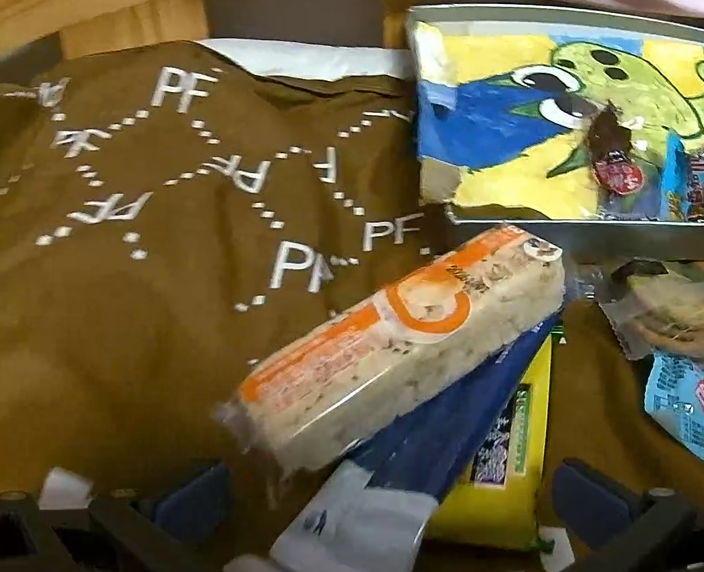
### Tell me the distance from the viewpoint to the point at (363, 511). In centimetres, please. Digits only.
14.3

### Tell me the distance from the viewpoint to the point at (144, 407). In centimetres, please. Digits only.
15.5

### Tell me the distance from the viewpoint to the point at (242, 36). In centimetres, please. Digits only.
38.5

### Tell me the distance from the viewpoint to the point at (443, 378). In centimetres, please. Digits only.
16.8

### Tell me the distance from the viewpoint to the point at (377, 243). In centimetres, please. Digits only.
27.5

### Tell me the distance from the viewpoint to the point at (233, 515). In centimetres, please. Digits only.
14.3

